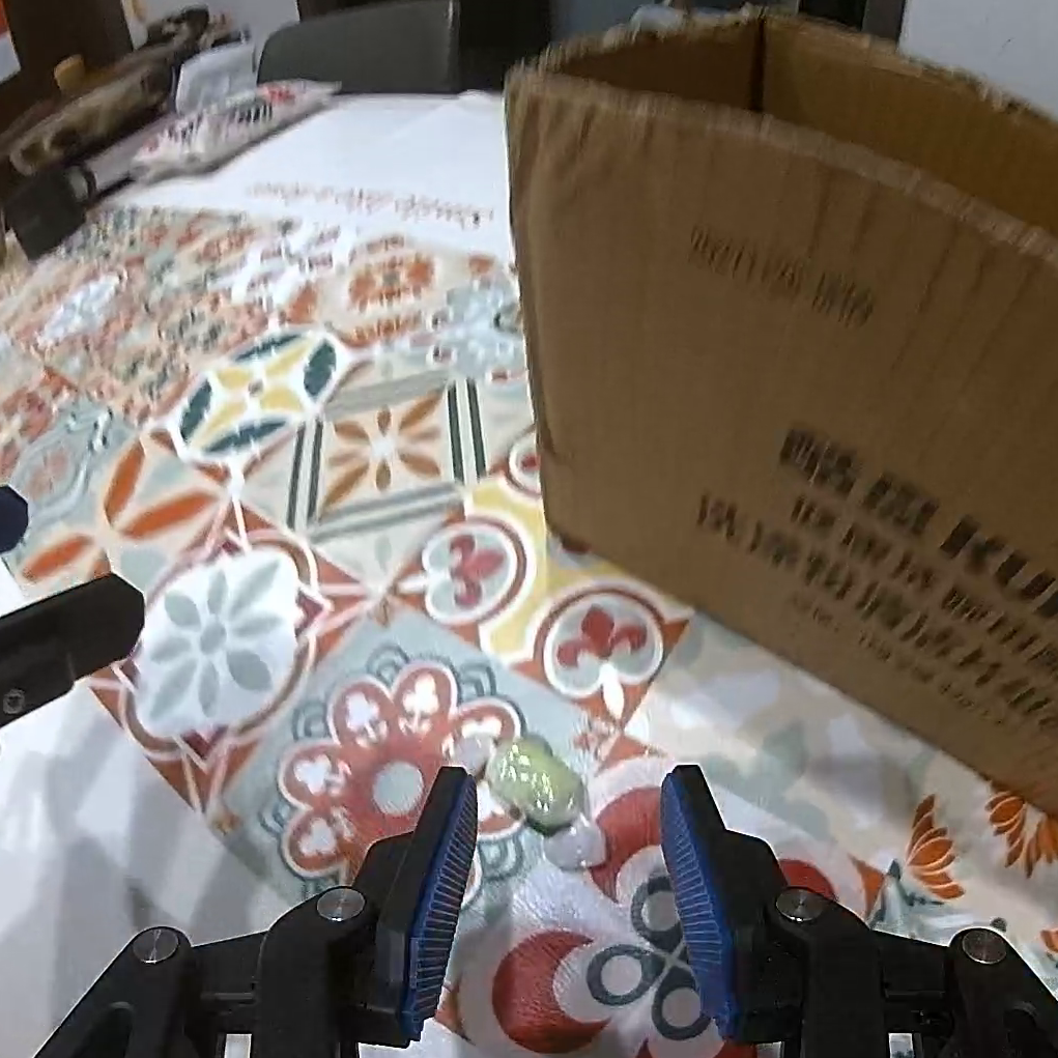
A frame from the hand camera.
Prompt: Would rotating the camera to the right push the tile-patterned cloth at pixel (279, 424) further from the centre of view?
Response: yes

Prompt: After spinning the image a full circle, would the cardboard box at pixel (889, 373) lie left or right of centre?
Response: right

